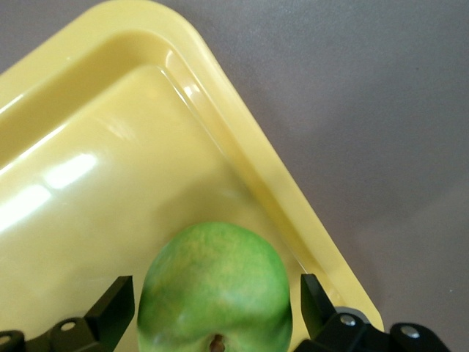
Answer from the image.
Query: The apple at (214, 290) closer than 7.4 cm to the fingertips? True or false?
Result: True.
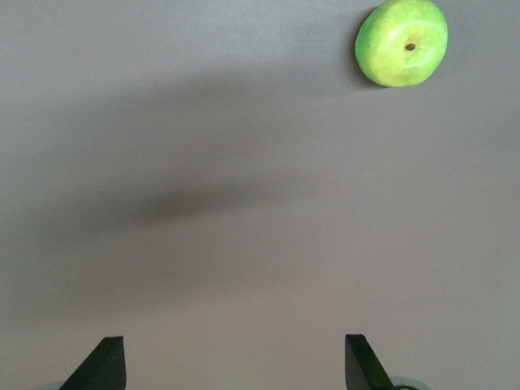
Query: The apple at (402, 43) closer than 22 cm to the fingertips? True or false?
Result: False.
